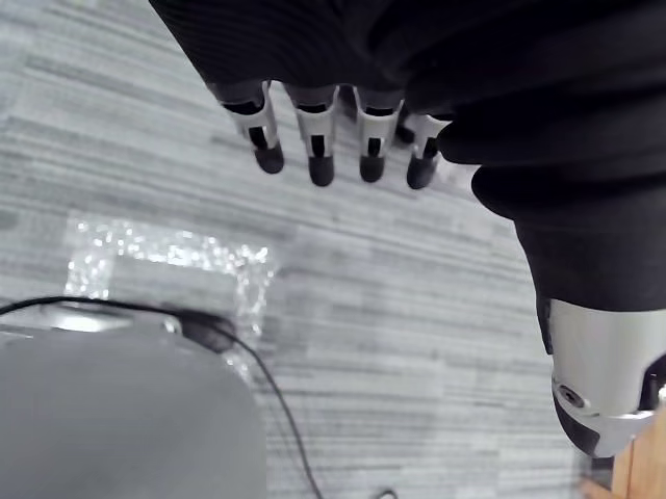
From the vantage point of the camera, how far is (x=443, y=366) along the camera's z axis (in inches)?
29.53

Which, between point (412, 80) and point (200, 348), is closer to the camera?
point (412, 80)

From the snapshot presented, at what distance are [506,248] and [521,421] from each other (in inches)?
17.85

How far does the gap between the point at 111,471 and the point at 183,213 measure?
54.6cm

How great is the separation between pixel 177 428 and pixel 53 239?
0.578 metres

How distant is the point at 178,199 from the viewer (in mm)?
587

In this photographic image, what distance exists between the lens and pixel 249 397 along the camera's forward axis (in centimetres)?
21.0

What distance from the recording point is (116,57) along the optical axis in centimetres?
57.5

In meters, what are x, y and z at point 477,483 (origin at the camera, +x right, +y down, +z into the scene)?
(0.337, 0.560, 0.770)

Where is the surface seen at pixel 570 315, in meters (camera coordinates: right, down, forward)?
(0.054, 0.014, 0.074)

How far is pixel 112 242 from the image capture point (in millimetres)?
554

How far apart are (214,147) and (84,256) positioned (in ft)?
0.978

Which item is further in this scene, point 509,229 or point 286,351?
point 509,229

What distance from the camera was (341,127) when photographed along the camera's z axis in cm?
69.6

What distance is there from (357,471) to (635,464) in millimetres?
698

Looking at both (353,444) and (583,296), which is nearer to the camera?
(583,296)

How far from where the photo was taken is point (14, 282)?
1.679 ft

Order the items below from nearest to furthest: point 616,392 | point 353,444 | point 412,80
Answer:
point 412,80 < point 616,392 < point 353,444

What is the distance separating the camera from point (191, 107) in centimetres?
60.5

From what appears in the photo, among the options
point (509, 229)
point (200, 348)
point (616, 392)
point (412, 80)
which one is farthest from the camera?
point (509, 229)

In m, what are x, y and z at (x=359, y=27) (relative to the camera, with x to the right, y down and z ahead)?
(0.004, -0.044, 0.061)

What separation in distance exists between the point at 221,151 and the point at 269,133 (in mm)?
541

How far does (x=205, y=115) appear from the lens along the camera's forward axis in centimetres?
61.2
